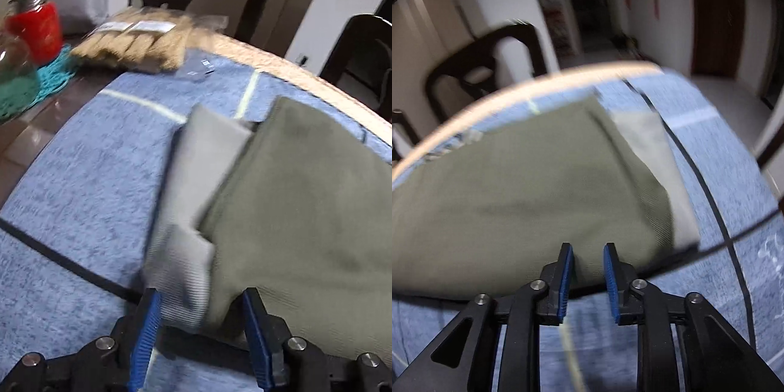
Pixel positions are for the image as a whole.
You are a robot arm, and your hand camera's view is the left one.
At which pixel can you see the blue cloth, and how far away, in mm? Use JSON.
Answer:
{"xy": [71, 234], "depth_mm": 151}

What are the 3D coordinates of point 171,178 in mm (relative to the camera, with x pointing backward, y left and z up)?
(-171, 17, 12)

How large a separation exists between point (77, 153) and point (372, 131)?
0.373m

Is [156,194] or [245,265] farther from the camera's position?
[156,194]

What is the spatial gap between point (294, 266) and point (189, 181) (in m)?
0.084

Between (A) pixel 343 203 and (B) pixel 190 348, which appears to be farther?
(A) pixel 343 203

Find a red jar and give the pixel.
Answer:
(37, 32)

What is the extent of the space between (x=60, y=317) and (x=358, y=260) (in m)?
0.195

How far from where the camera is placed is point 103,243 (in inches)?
6.06

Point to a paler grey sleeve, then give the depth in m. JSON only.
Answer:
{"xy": [199, 168], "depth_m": 0.171}

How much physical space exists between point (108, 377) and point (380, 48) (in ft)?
12.942

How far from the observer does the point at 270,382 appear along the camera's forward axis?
0.058 meters

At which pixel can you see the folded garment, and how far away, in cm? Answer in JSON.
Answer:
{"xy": [348, 234], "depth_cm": 15.0}

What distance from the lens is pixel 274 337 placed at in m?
0.075

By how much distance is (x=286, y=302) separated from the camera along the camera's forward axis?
0.389ft

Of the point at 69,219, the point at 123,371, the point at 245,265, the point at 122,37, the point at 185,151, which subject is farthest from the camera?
the point at 122,37

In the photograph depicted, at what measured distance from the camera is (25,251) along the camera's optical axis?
0.449 feet

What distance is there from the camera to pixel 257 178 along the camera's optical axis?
16.7cm

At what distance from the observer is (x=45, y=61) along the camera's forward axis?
0.251 m

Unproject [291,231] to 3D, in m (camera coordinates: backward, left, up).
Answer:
(-0.147, -0.058, -0.021)

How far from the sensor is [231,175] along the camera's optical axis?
16.7 cm
